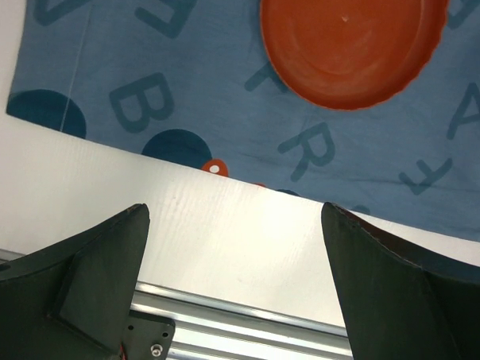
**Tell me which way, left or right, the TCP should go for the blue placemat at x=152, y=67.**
left

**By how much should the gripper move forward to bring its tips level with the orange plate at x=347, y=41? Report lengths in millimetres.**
206

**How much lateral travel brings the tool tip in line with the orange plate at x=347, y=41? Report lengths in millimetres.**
right: 109

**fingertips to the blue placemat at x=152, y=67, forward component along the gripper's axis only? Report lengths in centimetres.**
17.7

